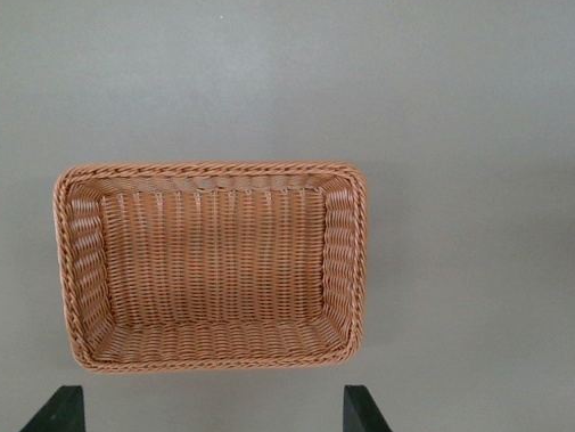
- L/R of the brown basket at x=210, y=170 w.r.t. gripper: Left
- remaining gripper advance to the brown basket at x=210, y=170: 32.2 cm
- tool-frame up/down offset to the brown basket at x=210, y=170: 9.7 cm up
